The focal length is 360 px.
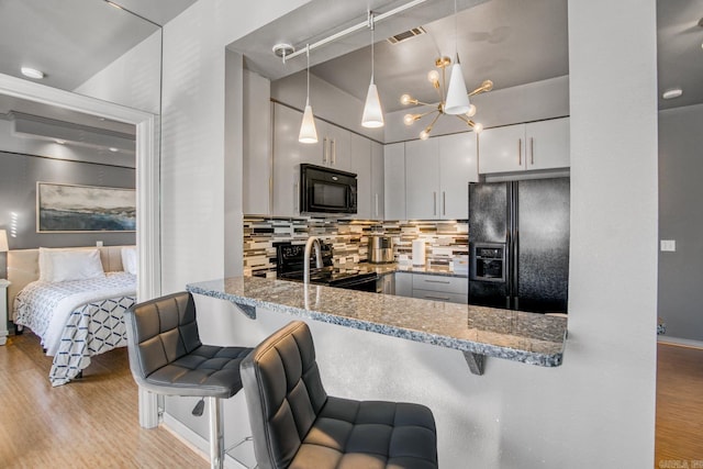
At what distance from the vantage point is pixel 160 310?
143 centimetres

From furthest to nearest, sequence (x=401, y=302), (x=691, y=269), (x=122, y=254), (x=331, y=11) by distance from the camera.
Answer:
(x=691, y=269), (x=122, y=254), (x=331, y=11), (x=401, y=302)

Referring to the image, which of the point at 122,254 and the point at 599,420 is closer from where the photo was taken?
the point at 599,420

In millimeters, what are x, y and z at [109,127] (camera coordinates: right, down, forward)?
(-1546, -680, 2281)

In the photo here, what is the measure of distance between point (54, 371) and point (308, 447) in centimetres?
310

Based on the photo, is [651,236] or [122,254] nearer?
[651,236]

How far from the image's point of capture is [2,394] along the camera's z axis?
7.27 feet

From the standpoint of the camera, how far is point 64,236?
233cm

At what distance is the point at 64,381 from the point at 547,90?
16.0 ft

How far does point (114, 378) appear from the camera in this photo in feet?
10.3

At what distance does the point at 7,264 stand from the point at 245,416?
5.04ft

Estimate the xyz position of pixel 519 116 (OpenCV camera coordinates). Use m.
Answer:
(1.60, -1.12, 3.41)

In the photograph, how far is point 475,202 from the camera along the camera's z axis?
3191mm

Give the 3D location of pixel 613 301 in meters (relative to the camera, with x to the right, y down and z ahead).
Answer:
(0.70, 0.18, 0.96)

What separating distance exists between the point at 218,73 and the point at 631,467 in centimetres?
241

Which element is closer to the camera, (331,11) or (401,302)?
(401,302)

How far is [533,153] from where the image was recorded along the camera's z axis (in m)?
3.28

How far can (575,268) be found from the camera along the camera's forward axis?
1.01 metres

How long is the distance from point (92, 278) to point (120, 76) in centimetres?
151

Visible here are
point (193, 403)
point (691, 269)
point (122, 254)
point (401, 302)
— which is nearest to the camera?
point (401, 302)

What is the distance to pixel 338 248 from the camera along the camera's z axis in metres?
3.72

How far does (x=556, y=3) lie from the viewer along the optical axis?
2.12m

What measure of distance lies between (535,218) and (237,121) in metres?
2.36
